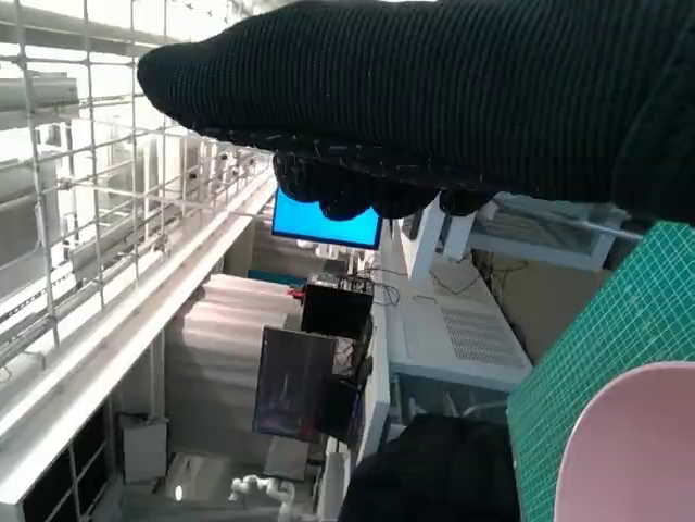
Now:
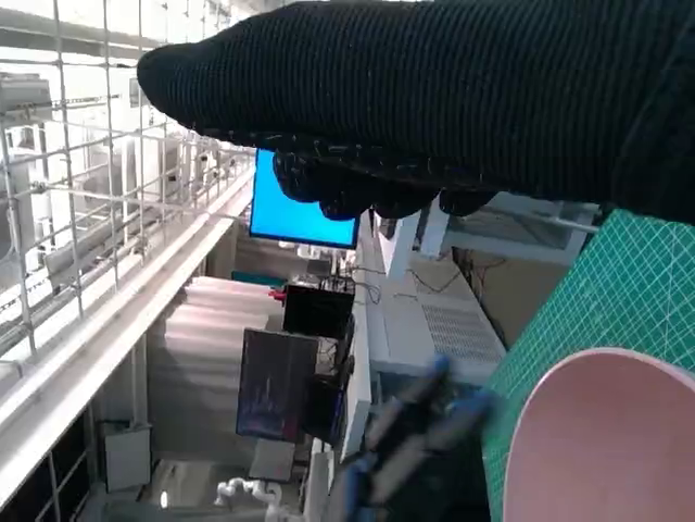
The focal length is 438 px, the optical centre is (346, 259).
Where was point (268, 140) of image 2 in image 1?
on the gripper
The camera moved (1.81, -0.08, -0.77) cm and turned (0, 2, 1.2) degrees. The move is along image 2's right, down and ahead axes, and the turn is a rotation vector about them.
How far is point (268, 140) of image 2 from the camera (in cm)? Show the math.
Same point in image 1: it moves with the camera, so can't triangulate
Depth ≈ 7.7 cm
